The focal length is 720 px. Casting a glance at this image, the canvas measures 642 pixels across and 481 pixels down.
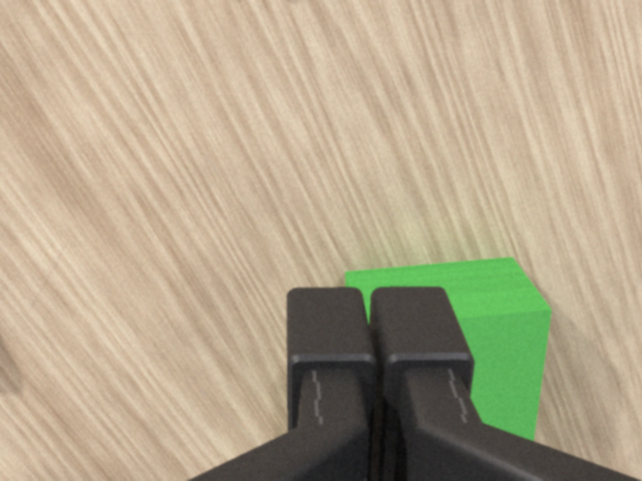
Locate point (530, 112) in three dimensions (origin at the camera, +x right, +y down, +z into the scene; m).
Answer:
(0.057, -0.035, 0.197)

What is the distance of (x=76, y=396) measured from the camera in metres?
0.223

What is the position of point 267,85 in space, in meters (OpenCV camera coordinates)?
(-0.014, -0.040, 0.185)

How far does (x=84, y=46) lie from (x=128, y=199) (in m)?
0.042

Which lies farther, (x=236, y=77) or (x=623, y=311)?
(x=623, y=311)

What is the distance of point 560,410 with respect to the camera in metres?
0.249

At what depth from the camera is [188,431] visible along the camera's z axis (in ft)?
0.769

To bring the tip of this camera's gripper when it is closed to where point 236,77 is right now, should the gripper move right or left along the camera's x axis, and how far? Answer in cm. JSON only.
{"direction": "left", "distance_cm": 2.7}

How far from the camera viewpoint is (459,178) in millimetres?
204

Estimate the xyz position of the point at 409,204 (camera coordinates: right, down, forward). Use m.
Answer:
(0.025, -0.010, 0.206)

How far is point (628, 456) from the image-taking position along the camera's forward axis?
26.3cm

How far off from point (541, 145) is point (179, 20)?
0.103 meters

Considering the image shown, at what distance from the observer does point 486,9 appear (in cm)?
18.3

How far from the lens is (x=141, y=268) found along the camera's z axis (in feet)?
0.672

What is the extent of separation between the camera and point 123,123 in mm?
185

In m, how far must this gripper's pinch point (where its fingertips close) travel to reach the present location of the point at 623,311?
0.165

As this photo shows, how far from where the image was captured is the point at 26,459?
0.761 feet

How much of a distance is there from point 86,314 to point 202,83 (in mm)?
77

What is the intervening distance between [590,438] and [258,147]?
16.0 centimetres

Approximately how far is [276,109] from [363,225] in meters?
0.043
